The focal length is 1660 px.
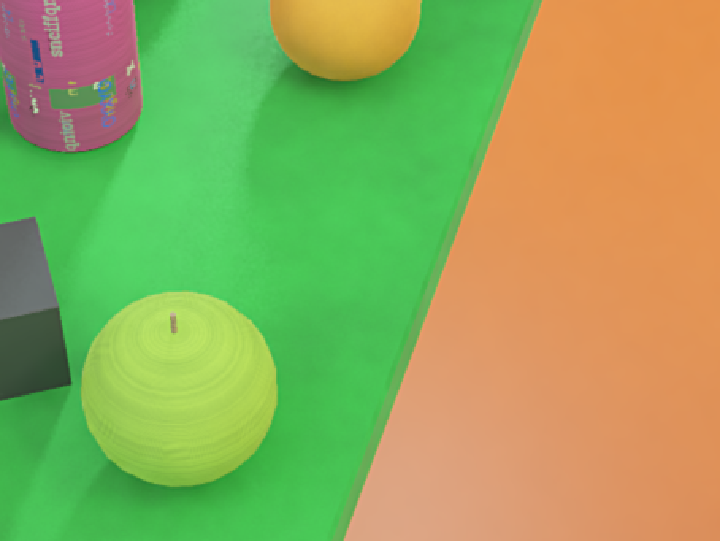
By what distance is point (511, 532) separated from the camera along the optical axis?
1.435 meters

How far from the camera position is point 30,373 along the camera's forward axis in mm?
693

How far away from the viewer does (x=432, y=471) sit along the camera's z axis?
58.01 inches

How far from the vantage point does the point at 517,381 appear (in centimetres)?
154.3

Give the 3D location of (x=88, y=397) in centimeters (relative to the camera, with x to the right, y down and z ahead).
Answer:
(-10.6, 4.9, 64.3)

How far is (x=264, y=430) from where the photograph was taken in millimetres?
654

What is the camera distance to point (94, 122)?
2.572 feet

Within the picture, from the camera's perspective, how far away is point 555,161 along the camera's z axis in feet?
5.691

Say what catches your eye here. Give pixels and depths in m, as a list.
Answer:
- can (62, 10): 0.729 m

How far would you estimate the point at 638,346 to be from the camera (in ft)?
5.164
